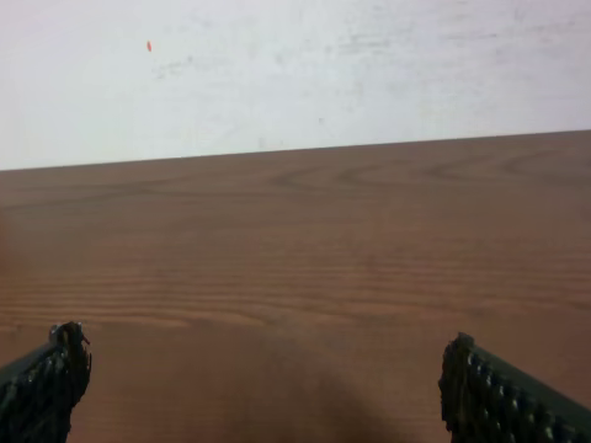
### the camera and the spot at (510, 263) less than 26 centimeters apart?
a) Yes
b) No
b) No

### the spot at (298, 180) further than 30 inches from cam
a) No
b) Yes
a) No

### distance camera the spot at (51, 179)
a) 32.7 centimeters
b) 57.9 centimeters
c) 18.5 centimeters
b) 57.9 centimeters

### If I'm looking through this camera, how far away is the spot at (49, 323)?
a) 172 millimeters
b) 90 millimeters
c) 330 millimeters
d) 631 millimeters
c) 330 millimeters

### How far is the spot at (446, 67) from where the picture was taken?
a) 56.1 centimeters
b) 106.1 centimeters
a) 56.1 centimeters

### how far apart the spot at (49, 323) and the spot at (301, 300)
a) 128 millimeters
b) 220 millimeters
b) 220 millimeters

